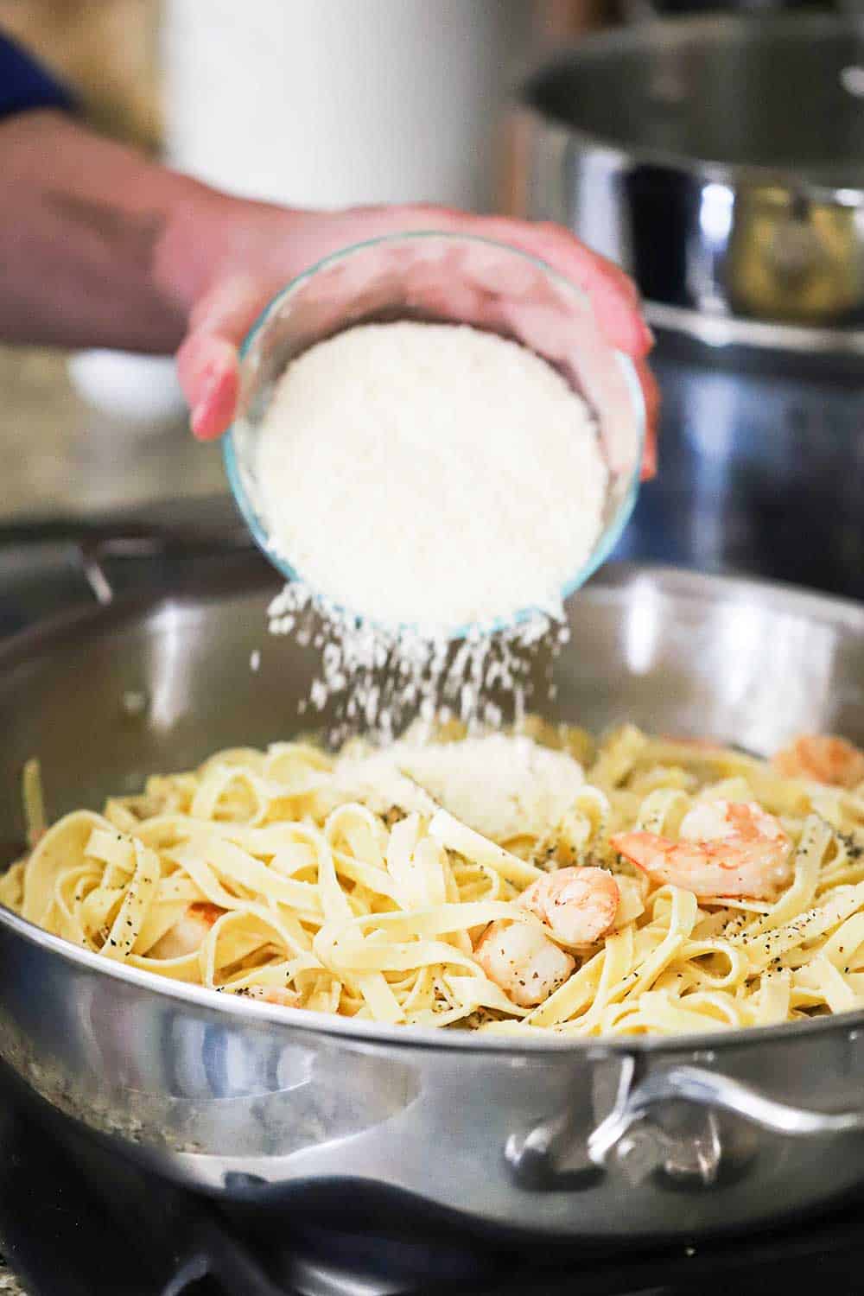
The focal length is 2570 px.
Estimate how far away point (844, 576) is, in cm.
99.0
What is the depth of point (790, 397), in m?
0.951
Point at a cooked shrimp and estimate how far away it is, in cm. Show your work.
Pixel: (716, 852)
Edges: (614, 848), (790, 852)
Apparent size = √((790 − 614)² + (852 − 848)²) = 176 px
Physical size ≈ 5.2 cm
Depth = focal length × physical size ÷ apparent size = 2570 × 5.2 ÷ 176 = 75.9 cm
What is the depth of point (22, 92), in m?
0.949
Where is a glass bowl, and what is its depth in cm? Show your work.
Pixel: (457, 301)
Edges: (251, 328), (636, 378)
Apparent size = √((636 − 251)² + (378 − 328)²) = 388 px
Physical size ≈ 12.3 cm
Depth = focal length × physical size ÷ apparent size = 2570 × 12.3 ÷ 388 = 81.5 cm
